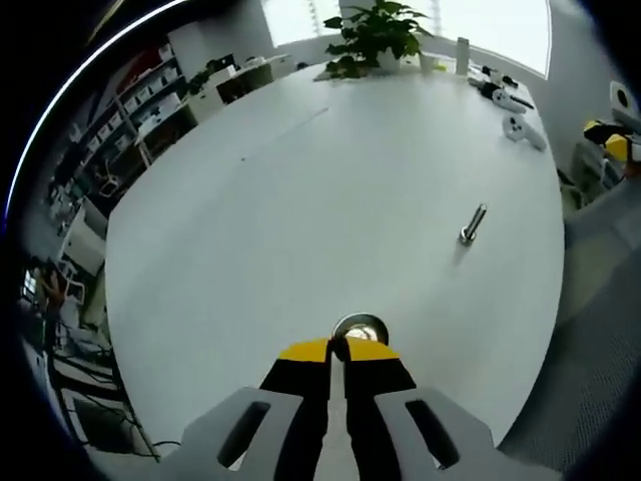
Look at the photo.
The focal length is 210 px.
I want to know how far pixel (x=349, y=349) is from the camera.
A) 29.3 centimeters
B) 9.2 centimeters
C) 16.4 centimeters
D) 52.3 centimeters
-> B
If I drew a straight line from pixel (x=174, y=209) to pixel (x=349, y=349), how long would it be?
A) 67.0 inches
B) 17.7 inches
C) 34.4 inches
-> B
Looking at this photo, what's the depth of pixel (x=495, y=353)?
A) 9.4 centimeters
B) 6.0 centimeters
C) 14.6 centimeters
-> C
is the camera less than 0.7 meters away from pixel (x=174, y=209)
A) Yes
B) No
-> A
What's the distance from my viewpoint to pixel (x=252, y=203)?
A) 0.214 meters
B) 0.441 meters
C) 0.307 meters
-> C
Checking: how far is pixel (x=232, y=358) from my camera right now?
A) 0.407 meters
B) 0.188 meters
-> B
